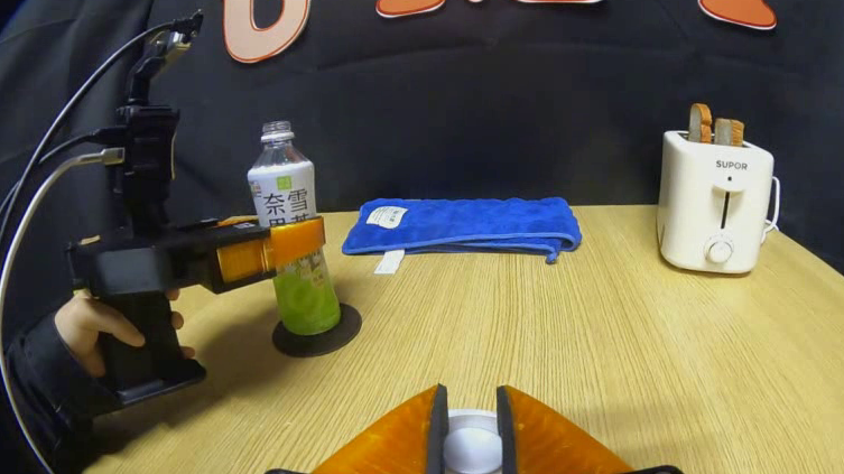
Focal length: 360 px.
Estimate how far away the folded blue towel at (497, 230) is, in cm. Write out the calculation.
Physical size ≈ 34.9 cm
Edge pixels: (351, 230), (580, 230)
Apparent size = 580 - 351 = 229 px
Distance = focal length · physical size / apparent size = 360 · 34.9 / 229 = 54.9 cm
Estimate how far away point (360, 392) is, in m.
0.239
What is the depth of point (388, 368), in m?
0.269
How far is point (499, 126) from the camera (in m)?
0.580
